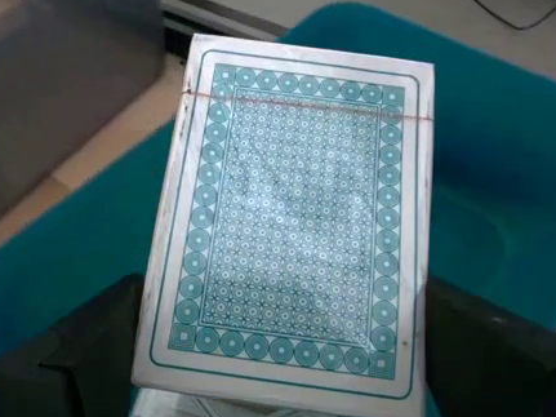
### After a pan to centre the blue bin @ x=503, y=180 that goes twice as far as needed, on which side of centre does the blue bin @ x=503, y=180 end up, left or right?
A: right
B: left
B

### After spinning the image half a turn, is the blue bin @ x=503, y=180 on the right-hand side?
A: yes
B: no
B

